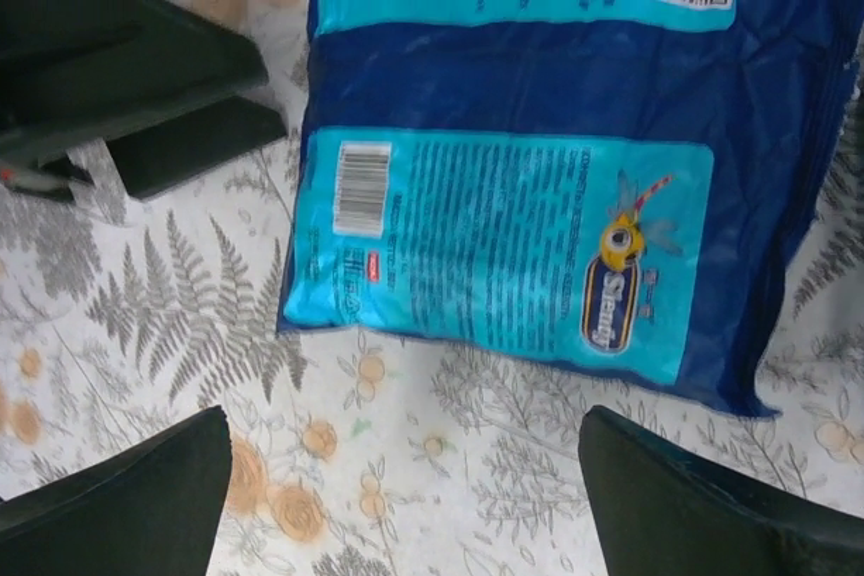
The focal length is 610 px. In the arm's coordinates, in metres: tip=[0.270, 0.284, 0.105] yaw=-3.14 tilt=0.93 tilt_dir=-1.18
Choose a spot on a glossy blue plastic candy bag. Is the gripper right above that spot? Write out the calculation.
Glossy blue plastic candy bag: pixel (570, 148)
Spot straight below the gripper: (522, 382)
Gap right in the picture ≈ 0.026 m
Gap up in the picture ≈ 0.077 m
Picture right, in the arm's axes = (cos(yaw), sin(yaw)) = (cos(-3.14), sin(-3.14)) = (-1.000, -0.002)
Picture up, in the arm's axes = (-sin(yaw), cos(yaw)) = (0.002, -1.000)
Move = gap right · picture right + gap up · picture up = 0.026 · (-1.000, -0.002) + 0.077 · (0.002, -1.000) = (-0.026, -0.077) m
Target = tip + move = (0.270, 0.284) + (-0.026, -0.077) = (0.244, 0.207) m
Length of the move = √((-0.026)² + (-0.077)²) = 0.081 m
Lined up (within 0.02 m)? 0.081 ≥ 0.02, so no
